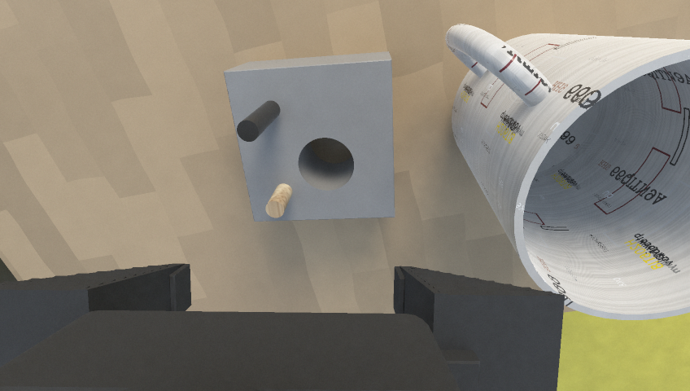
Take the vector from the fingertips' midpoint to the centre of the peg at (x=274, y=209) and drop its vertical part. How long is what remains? 21 mm.
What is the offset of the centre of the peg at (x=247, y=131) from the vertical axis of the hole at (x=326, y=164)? 43 mm.
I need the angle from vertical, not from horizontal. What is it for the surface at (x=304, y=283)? 90°.
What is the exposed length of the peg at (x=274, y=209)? 23 mm.
